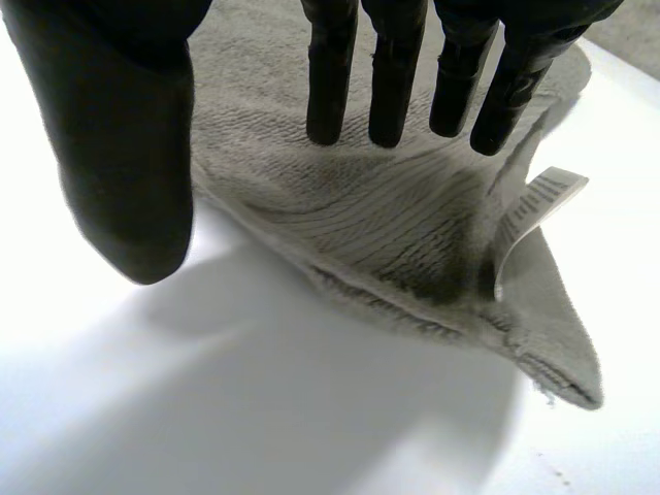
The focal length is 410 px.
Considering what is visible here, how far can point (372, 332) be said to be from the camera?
0.699ft

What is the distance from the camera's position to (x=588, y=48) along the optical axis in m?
0.572

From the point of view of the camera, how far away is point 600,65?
544mm

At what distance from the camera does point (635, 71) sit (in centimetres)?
55.6
